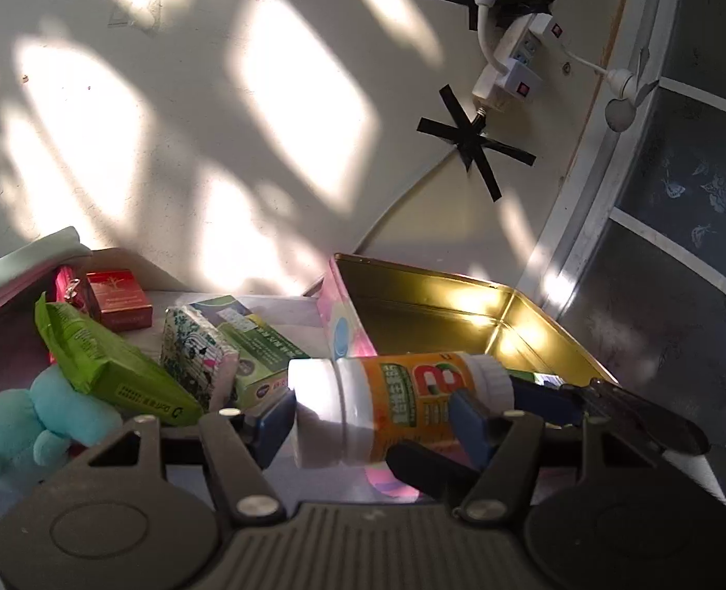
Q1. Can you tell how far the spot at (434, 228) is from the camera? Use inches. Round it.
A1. 21

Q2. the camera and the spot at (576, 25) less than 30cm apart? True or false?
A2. False.

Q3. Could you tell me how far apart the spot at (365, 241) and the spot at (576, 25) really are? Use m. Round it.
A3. 0.51

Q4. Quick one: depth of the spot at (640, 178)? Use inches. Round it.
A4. 21

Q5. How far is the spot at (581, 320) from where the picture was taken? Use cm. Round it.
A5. 64

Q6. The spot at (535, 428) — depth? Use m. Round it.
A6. 0.09

